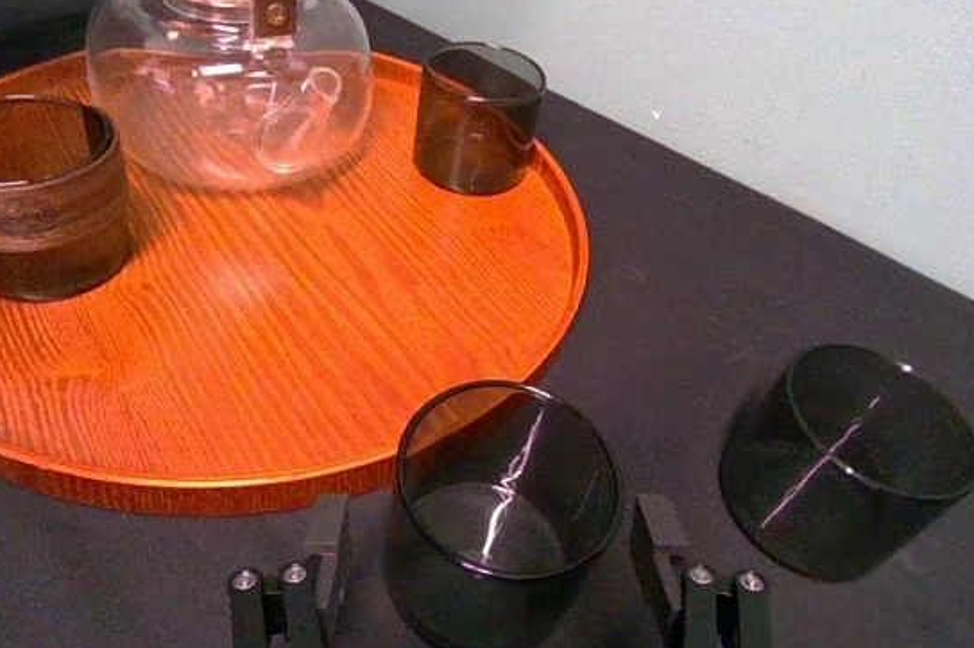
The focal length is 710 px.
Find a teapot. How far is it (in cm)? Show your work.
Pixel: (222, 68)
Opposite edges: (88, 27), (364, 27)
Size in pixels = 364 - 88 = 276 px
Actual size ≈ 13.0 cm
Distance = focal length × actual size / size in pixels = 710 × 13.0 / 276 = 33.4 cm
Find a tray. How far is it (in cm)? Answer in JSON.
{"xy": [305, 337], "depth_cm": 29.7}
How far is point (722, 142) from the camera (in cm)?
45.4
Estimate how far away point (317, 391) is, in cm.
27.7
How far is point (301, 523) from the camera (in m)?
0.240
